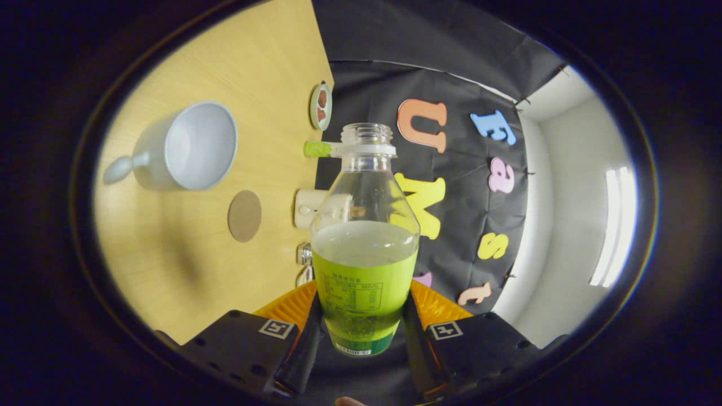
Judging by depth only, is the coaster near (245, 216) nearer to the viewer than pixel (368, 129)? Nope.
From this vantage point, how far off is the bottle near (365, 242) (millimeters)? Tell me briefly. Measured from the camera, the bottle near (365, 242) is 90 millimeters away.
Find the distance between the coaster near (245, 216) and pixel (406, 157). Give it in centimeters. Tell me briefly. A string stretched from the coaster near (245, 216) to pixel (406, 157) would measure 71 centimeters.
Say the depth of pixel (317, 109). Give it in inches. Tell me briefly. The camera sees pixel (317, 109) at a depth of 21 inches.
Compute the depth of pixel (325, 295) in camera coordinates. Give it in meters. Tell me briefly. The range from the camera to pixel (325, 295) is 0.10 meters.
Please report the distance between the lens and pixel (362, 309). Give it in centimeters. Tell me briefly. Pixel (362, 309) has a depth from the camera of 9 centimeters.
